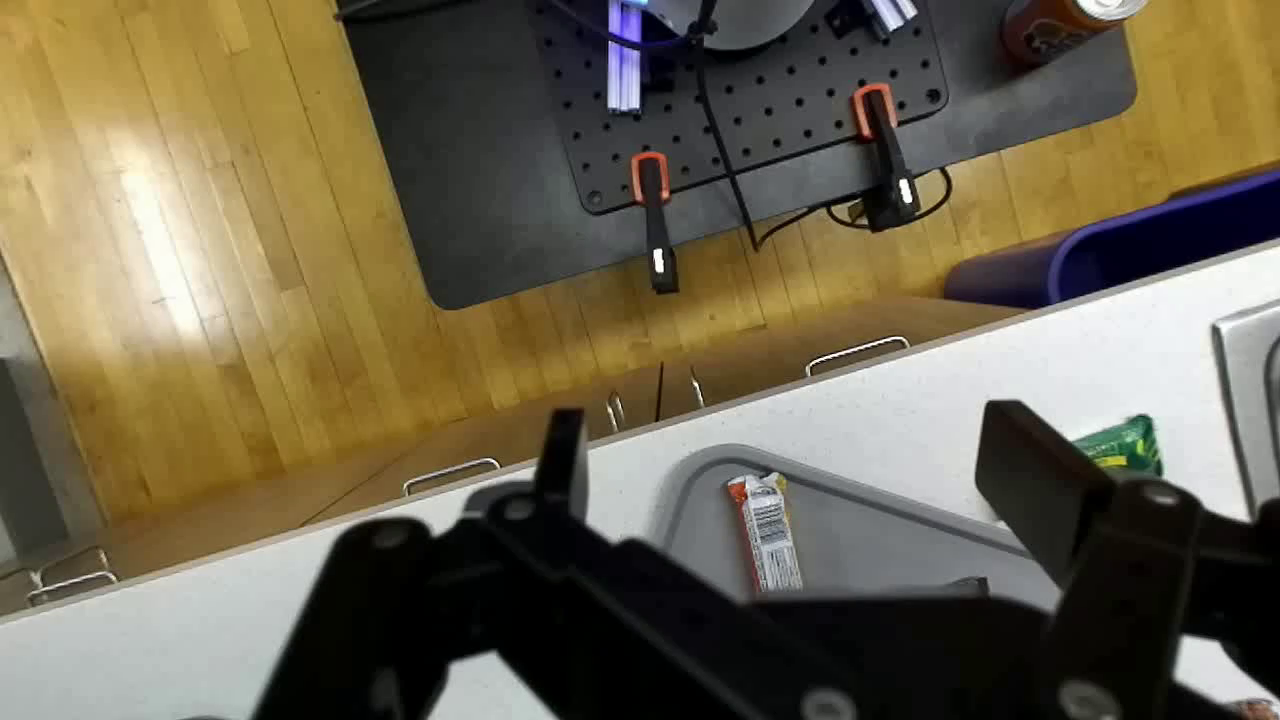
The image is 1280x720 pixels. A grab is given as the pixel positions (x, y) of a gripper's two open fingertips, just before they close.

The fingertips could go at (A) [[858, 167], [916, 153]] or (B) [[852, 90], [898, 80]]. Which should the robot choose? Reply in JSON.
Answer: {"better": "A", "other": "finger_hits_object"}

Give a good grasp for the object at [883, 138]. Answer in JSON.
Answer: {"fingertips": [[862, 156], [908, 147]]}

